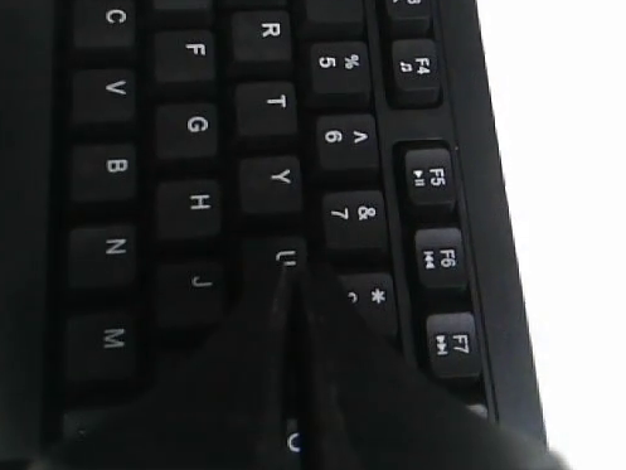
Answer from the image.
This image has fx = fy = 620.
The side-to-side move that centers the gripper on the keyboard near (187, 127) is 2.4 centimeters to the left.
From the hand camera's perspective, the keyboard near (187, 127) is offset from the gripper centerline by 3.1 centimeters up.
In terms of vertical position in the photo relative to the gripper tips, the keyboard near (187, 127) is further up.
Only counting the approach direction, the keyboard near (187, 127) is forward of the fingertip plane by 3.9 centimeters.
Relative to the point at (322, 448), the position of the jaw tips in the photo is higher.
